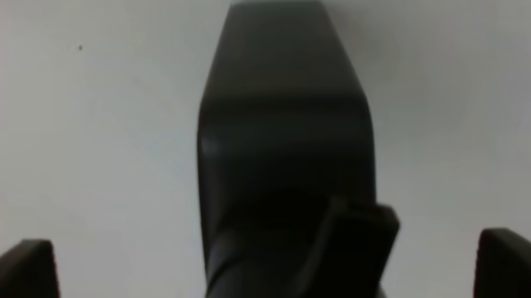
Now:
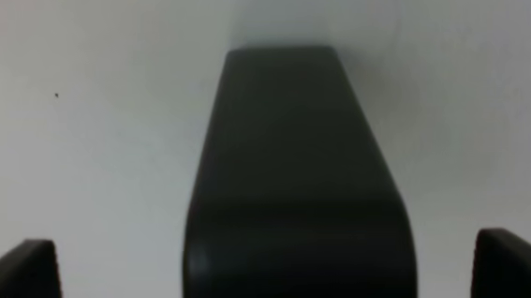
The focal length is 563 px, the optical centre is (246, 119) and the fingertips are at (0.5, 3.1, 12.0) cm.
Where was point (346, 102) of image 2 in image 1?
[326, 35]
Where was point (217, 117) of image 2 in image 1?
[220, 47]
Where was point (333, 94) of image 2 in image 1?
[317, 30]
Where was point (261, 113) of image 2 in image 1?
[256, 43]
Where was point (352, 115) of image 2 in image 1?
[330, 42]
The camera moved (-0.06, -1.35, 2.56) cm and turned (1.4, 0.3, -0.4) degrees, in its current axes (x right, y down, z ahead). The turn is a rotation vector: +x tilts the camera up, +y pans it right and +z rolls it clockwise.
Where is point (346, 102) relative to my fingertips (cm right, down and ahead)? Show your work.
In image 1: (326, 35)
Lens distortion: small
With the camera's turn undone = (326, 35) rotated by (-1.4, -0.3, 0.4) degrees = (323, 50)
Parallax in y = 50 - 102 = -52 px
Pixels from centre = 50 - 119 = -69 px
Depth = (focal length × move down - pixels from centre × move ahead) / parallax = (563 × (-1.35) - (-69) × 2.56) / (-52) = (-760.05 - (-176.64)) / (-52) = -583.41 / (-52) = 11.2 cm
Right of the camera = (x - centre x) × depth / focal length = (346 - 246) × 11.2 / 563 = 2.0 cm
Down from the camera = (y - centre y) × depth / focal length = (102 - 119) × 11.2 / 563 = -0.3 cm
From the fingertips = (right, down, depth) - fingertips = (2.0, -0.3, 11.2) - (0.5, 3.1, 12.0) = (1.5, -3.4, -0.8) cm
Between the fingers? no
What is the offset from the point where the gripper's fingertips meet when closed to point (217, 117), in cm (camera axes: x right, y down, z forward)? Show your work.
In image 1: (220, 47)
Lens distortion: small
With the camera's turn undone = (220, 47) rotated by (-1.4, -0.3, 0.4) degrees = (218, 61)
Parallax in y = 61 - 117 = -56 px
Pixels from centre = 61 - 119 = -58 px
Depth = (focal length × move down - pixels from centre × move ahead) / parallax = (563 × (-1.35) - (-58) × 2.56) / (-56) = (-760.05 - (-148.48)) / (-56) = -611.57 / (-56) = 10.9 cm
Right of the camera = (x - centre x) × depth / focal length = (217 - 246) × 10.9 / 563 = -0.6 cm
Down from the camera = (y - centre y) × depth / focal length = (117 - 119) × 10.9 / 563 = 0.0 cm
From the fingertips = (right, down, depth) - fingertips = (-0.6, 0.0, 10.9) - (0.5, 3.1, 12.0) = (-1.1, -3.1, -1.1) cm
Between the fingers? no
